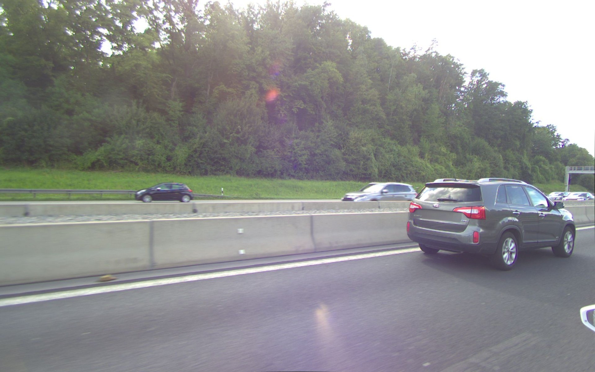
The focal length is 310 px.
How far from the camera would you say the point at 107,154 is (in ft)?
120

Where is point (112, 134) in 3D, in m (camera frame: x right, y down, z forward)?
(-22.58, -6.23, 36.77)

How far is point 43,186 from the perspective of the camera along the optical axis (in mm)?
22156

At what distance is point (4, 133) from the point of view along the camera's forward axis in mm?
31309

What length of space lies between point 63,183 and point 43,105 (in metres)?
12.1

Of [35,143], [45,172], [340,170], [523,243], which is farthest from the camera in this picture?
[340,170]

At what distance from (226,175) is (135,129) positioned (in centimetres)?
1269

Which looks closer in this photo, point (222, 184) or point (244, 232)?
point (244, 232)

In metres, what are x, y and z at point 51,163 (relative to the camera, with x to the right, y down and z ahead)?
(-27.98, -2.72, 34.44)

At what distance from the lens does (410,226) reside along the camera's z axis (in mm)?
4711

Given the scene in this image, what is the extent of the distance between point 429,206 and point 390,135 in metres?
73.6

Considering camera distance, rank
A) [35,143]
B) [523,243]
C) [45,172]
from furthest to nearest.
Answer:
[35,143] → [45,172] → [523,243]

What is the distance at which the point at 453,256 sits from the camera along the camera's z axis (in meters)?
5.07

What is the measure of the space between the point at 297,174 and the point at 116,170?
24980 mm

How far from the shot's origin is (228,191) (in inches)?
1162

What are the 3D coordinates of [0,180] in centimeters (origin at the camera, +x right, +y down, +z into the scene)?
(-2421, -56, 2470)

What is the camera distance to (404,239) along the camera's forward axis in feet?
15.5

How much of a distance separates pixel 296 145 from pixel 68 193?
104 feet

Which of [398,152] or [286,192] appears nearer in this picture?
[286,192]

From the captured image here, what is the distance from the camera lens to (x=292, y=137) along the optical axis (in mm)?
51584

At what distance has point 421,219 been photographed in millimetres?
4647

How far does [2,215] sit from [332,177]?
47984 mm
